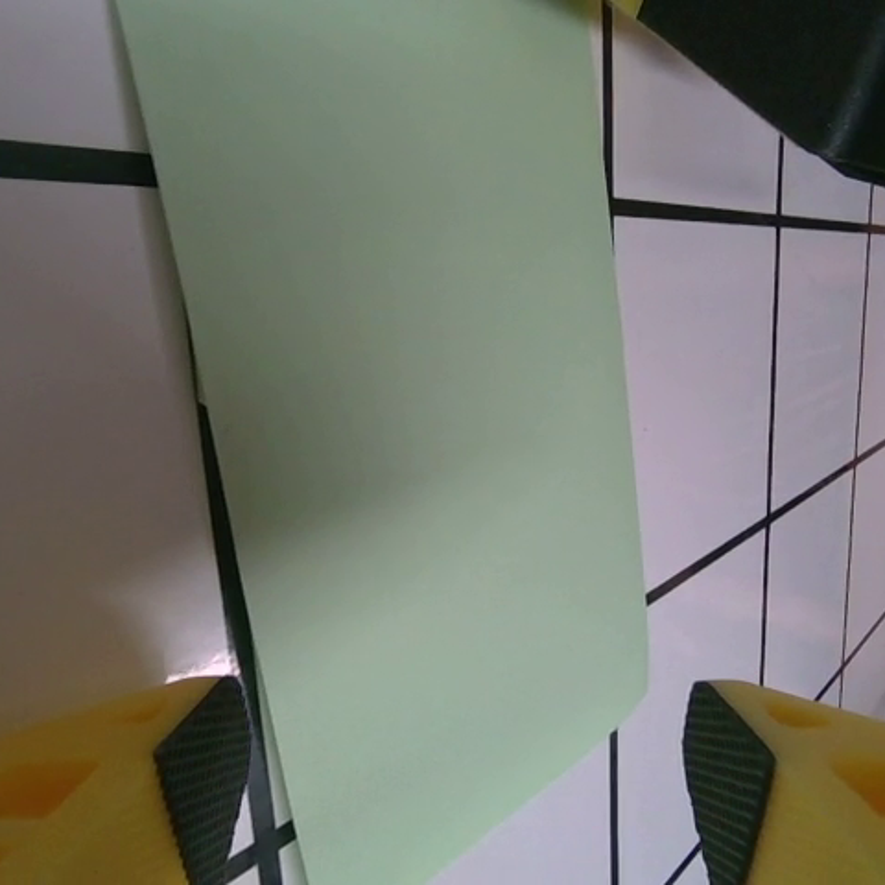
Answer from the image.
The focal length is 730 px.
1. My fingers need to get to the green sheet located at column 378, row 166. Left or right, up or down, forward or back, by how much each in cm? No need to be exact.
left 1 cm, up 6 cm, forward 5 cm
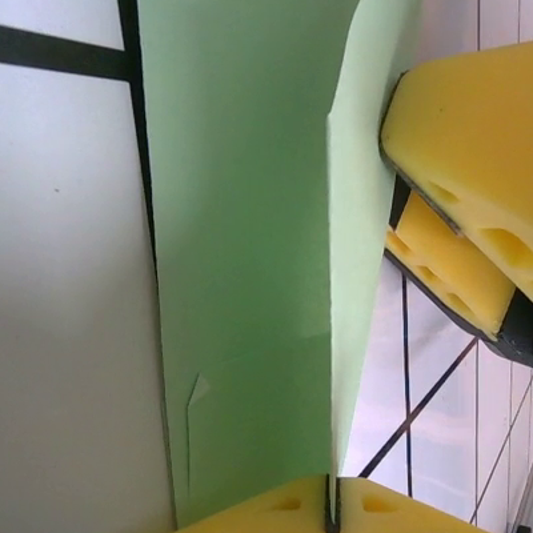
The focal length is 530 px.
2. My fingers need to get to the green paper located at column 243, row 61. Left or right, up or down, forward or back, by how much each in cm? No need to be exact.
left 2 cm, up 7 cm, forward 3 cm
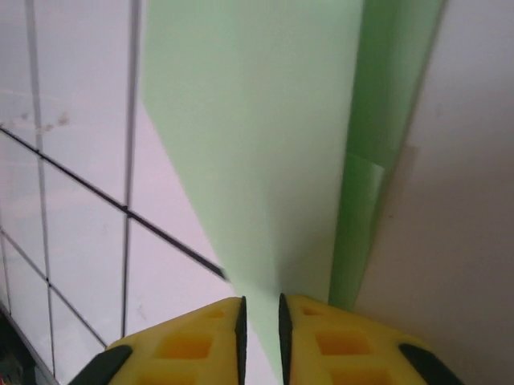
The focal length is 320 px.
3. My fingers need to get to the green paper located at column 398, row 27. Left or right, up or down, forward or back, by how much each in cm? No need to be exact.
right 3 cm, up 7 cm, forward 1 cm
